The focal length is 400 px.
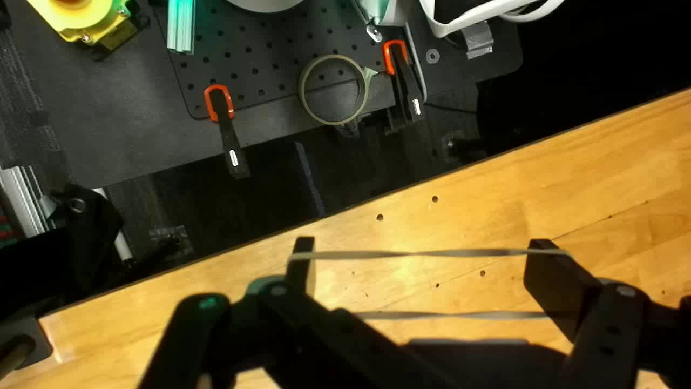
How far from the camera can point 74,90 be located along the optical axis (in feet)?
1.49

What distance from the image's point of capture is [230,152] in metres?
0.48

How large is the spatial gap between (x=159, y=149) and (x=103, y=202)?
1.11 m

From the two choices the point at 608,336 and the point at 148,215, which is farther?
the point at 148,215

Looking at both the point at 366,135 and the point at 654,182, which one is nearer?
the point at 654,182

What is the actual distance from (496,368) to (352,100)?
0.46 m

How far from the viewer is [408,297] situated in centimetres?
55.6

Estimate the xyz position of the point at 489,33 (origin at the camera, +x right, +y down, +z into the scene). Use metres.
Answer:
(0.190, -0.215, 0.523)

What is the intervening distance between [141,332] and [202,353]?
476 mm

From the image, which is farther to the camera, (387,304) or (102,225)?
(102,225)

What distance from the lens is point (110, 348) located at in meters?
0.48

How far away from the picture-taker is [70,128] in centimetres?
46.0

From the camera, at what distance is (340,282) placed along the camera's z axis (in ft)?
1.75

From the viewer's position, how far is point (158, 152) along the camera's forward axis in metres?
0.48

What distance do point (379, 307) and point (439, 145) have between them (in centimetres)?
117.6

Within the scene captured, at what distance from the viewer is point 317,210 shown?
1.55 m

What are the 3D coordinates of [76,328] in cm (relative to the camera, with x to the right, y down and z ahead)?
(-32.2, 15.8, 47.5)
